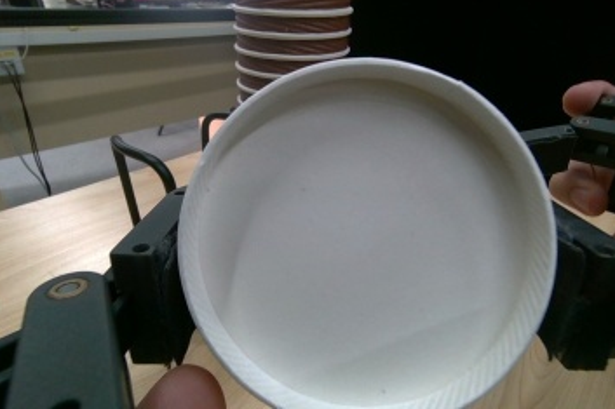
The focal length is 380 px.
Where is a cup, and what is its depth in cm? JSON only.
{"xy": [361, 244], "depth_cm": 8.2}
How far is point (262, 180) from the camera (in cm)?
8.2
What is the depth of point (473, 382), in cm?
7.2
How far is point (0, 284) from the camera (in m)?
0.300
